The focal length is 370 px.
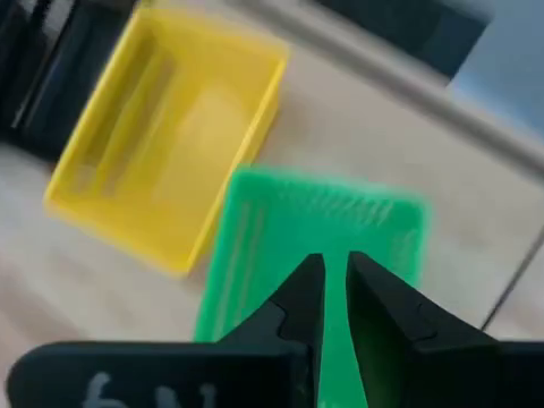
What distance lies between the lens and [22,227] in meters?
0.372

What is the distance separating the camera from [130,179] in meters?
0.306

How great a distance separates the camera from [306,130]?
0.281 m

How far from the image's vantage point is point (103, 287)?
0.346m

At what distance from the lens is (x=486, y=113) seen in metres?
0.284

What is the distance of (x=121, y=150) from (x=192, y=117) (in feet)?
0.200

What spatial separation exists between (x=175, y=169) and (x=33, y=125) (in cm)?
14.1

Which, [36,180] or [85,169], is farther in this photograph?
[36,180]

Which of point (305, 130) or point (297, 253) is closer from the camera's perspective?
point (297, 253)

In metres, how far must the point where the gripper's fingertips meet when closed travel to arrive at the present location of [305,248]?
0.131

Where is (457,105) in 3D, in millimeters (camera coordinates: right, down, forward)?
(150, -79, 284)

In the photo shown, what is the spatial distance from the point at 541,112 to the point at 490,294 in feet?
3.239

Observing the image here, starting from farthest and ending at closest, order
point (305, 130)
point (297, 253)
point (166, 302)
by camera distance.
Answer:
point (166, 302) > point (305, 130) > point (297, 253)

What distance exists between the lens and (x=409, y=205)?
0.198 m

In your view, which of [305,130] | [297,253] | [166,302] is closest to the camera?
[297,253]

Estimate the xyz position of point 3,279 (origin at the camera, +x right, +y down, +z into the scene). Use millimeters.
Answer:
(-255, 72, 368)

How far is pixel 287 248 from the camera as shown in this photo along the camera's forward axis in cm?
23.7

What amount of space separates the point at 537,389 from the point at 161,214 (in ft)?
0.943

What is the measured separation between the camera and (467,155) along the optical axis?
254 mm

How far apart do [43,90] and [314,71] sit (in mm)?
238

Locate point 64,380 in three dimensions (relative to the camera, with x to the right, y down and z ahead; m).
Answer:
(-0.020, 0.017, 0.037)

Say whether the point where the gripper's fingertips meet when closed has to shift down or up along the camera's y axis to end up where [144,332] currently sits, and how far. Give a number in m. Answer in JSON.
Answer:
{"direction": "down", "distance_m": 0.095}

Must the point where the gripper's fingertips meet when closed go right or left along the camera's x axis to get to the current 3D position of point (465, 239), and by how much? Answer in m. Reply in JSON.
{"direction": "right", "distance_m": 0.117}

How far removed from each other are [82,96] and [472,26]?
1.872ft

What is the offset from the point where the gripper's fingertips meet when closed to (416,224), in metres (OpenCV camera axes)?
(0.062, -0.007, 0.093)

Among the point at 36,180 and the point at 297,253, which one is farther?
the point at 36,180

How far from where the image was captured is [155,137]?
0.311m
